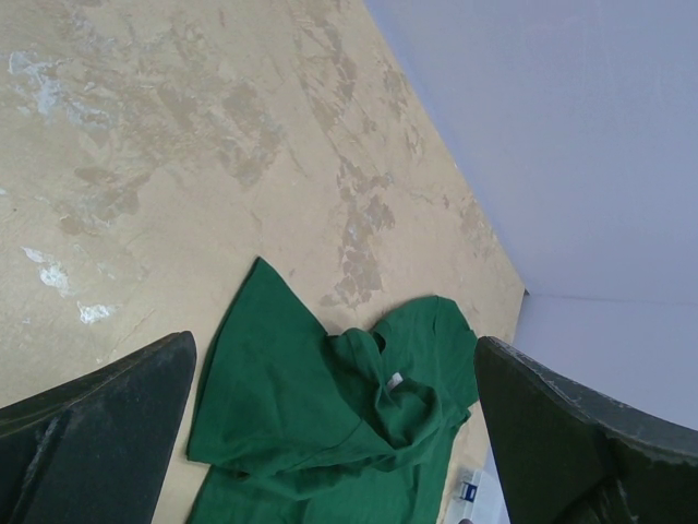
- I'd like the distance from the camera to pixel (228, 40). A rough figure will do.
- Close to 16 inches.
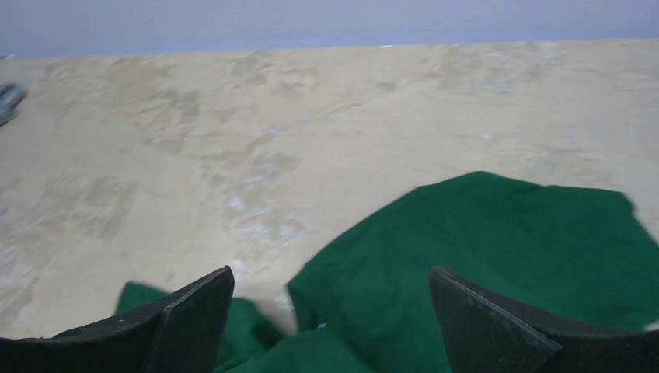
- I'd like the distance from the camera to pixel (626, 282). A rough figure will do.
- Close to 12 inches.
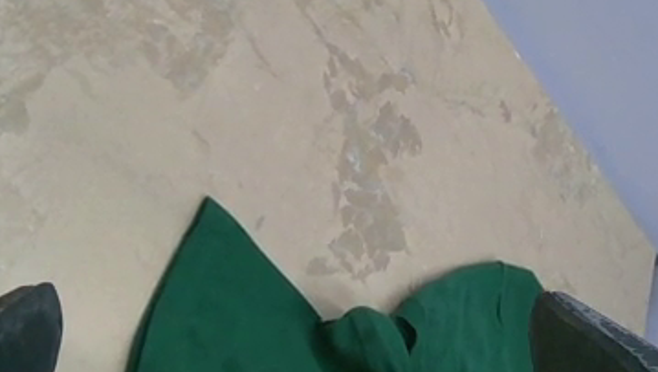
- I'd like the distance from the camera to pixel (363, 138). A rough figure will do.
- Close to 24 inches.
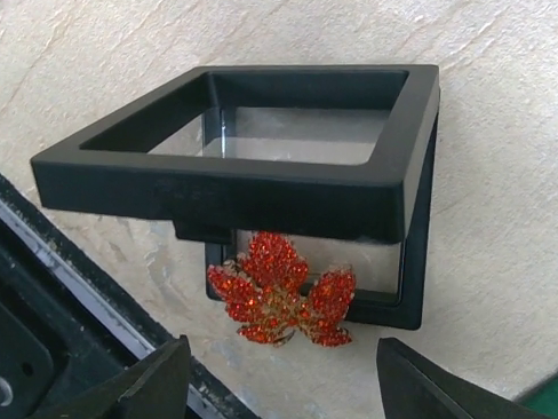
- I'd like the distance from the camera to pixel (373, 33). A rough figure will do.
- Close to 6 inches.
